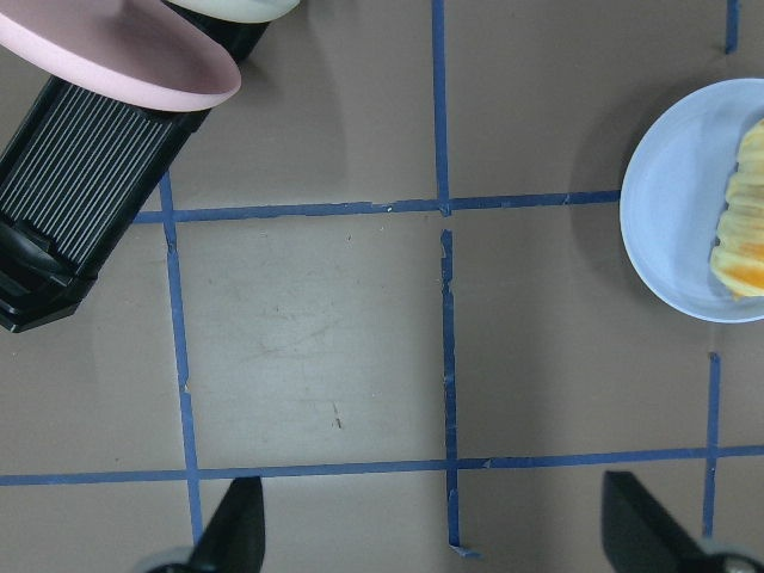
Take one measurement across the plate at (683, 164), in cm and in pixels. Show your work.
Real size ~ 18.3 cm
Opposite edges: (691, 93), (691, 315)
Apparent size = 315 - 93 = 222 px
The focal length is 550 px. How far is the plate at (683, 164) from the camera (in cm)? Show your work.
Distance = focal length * real size / apparent size = 550 * 18.3 / 222 = 45.3 cm
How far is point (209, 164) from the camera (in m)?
0.474
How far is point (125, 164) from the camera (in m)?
0.456
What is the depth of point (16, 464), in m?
0.514
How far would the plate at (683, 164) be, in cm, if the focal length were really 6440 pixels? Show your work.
Distance = focal length * real size / apparent size = 6440 * 18.3 / 222 = 530.9 cm
